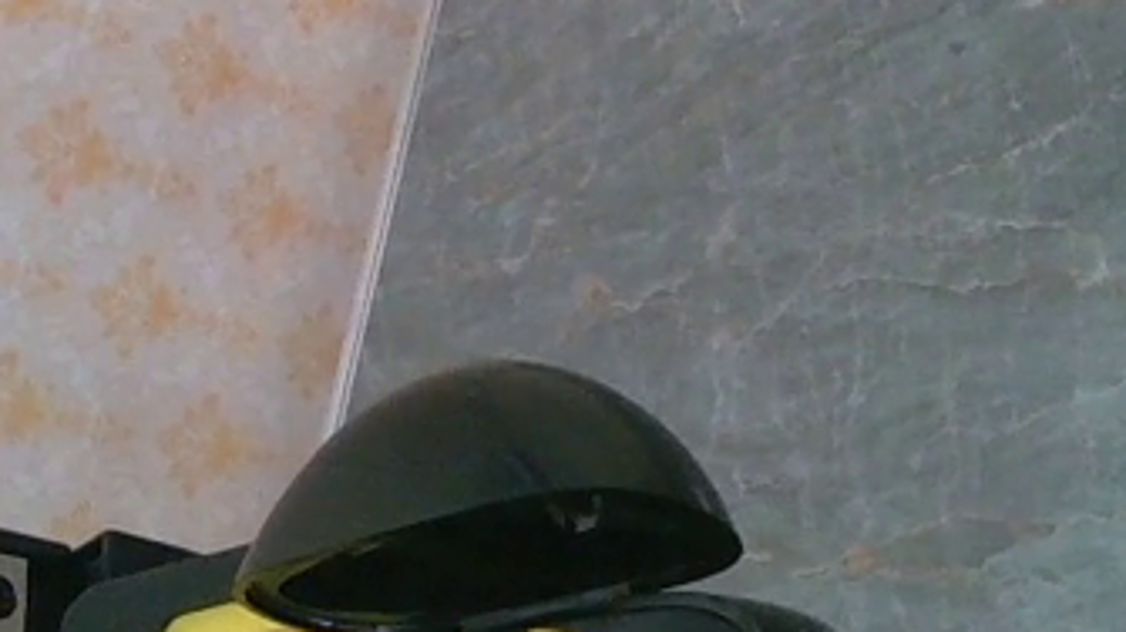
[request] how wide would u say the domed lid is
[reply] 2.3 cm
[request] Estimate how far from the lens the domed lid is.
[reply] 9.7 cm
